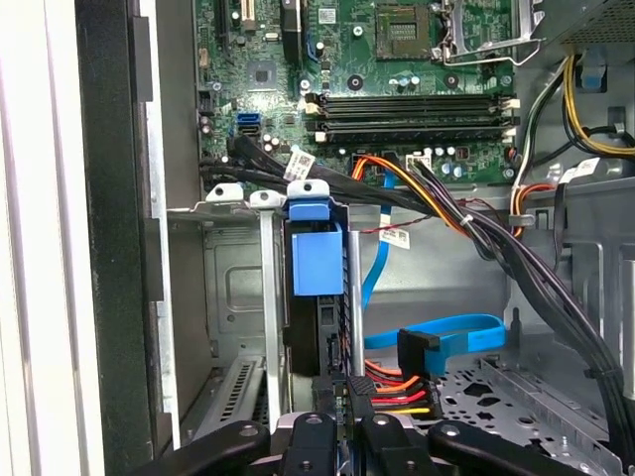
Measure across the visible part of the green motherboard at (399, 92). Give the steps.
True span ≈ 24.3 cm
Edge pixels: (198, 92), (513, 92)
Span in the image = 513 − 198 = 315 px
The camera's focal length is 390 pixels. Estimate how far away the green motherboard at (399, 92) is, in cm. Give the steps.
Distance = focal length × true span / span in the image = 390 × 24.3 / 315 = 30.1 cm
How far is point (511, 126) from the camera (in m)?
0.285
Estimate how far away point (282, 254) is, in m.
0.169
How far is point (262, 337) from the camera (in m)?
0.317
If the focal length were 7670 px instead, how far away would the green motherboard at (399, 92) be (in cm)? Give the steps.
Distance = focal length × true span / span in the image = 7670 × 24.3 / 315 = 591.7 cm
